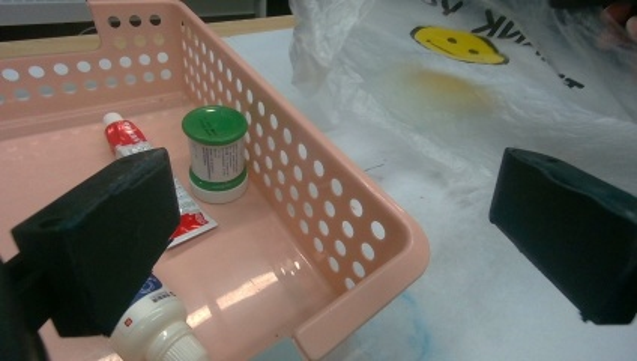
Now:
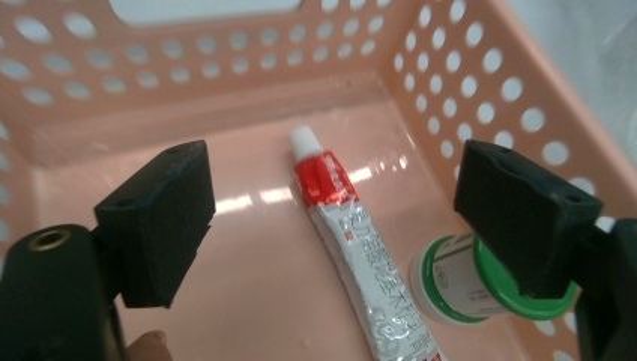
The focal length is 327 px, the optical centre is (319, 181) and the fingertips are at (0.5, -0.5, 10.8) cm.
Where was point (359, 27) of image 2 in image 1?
[151, 59]
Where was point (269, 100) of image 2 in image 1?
[99, 112]
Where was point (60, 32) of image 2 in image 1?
out of view
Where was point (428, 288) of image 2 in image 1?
[192, 176]
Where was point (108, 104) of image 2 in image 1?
out of view
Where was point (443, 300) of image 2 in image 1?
[199, 178]
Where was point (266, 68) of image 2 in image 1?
[90, 90]
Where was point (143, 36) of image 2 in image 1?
out of view
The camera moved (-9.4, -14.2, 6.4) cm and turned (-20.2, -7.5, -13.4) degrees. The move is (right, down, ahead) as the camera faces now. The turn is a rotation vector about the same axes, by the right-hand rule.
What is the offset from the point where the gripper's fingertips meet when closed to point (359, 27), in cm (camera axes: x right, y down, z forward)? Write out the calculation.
Same point in image 1: (151, 59)
Lens distortion: small
Without the rotation = (151, 59) rotated by (20.2, 7.5, 13.4) degrees = (221, -128)
Parallax in y = -128 − 27 = -155 px
Pixels from centre = -128 − 181 = -309 px
Depth = (focal length × move down − pixels from centre × move ahead) / parallax = (327 × (-14.2) − (-309) × 6.4) / (-155) = (-4643.4 − (-1977.6)) / (-155) = -2665.8 / (-155) = 17.2 cm
Right of the camera = (x − centre x) × depth / focal length = (359 − 319) × 17.2 / 327 = 2.1 cm
Down from the camera = (y − centre y) × depth / focal length = (27 − 181) × 17.2 / 327 = -8.1 cm
Offset = (right, down, depth) − fingertips = (2.1, -8.1, 17.2) − (0.5, -0.5, 10.8) = (1.6, -7.6, 6.4) cm
Is that point where the fingertips would close? no
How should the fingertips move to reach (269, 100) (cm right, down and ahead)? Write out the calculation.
Same point in image 1: (99, 112)
Lens distortion: small
Without the rotation = (99, 112) rotated by (20.2, 7.5, 13.4) degrees = (162, -65)
Parallax in y = -65 − 100 = -165 px
Pixels from centre = -65 − 181 = -246 px
Depth = (focal length × move down − pixels from centre × move ahead) / parallax = (327 × (-14.2) − (-246) × 6.4) / (-165) = (-4643.4 − (-1574.4)) / (-165) = -3069 / (-165) = 18.6 cm
Right of the camera = (x − centre x) × depth / focal length = (269 − 319) × 18.6 / 327 = -2.8 cm
Down from the camera = (y − centre y) × depth / focal length = (100 − 181) × 18.6 / 327 = -4.6 cm
Offset = (right, down, depth) − fingertips = (-2.8, -4.6, 18.6) − (0.5, -0.5, 10.8) = (-3.3, -4.1, 7.8) cm
Is that point where the fingertips would close? no
